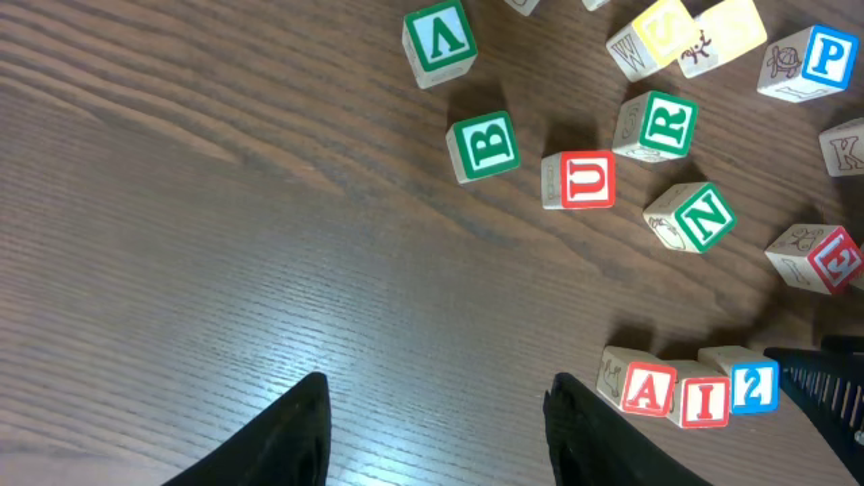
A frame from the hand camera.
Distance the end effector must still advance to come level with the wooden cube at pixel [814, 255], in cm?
15.1 cm
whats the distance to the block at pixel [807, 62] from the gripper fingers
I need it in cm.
28.8 cm
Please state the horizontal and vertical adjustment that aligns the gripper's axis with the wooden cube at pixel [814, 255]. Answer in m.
0.218 m right, then 0.044 m down
